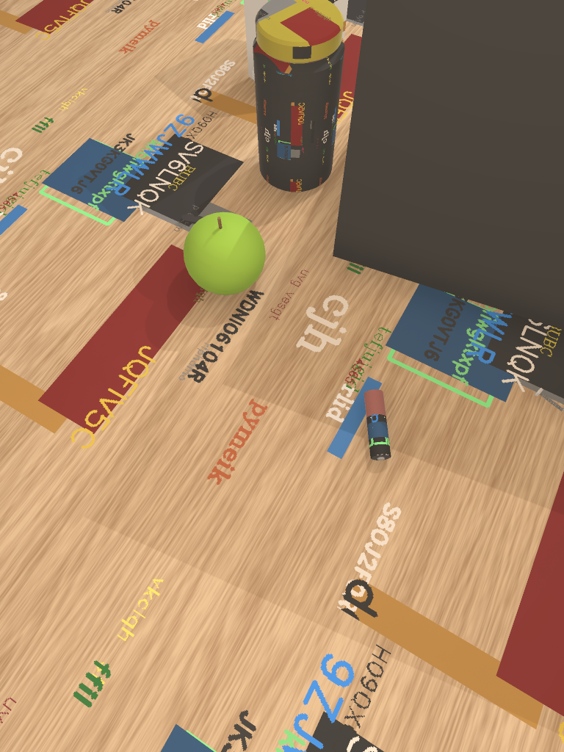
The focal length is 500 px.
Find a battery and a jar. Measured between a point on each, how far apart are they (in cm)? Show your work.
Battery: pixel (377, 425), depth ≈ 35.5 cm
Jar: pixel (297, 90), depth ≈ 37.6 cm
Offset across the image ≈ 25.7 cm
Depth offset = 37.6 - 35.5 = 2.1 cm
Straight-line distance = sqrt(offset across the image^2 + depth offset^2) = sqrt(25.7^2 + 2.1^2) = 25.8 cm
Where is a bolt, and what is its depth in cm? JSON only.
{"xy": [548, 399], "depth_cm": 37.3}
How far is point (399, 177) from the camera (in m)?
0.342
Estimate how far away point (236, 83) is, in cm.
54.4
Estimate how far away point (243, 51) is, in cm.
57.0
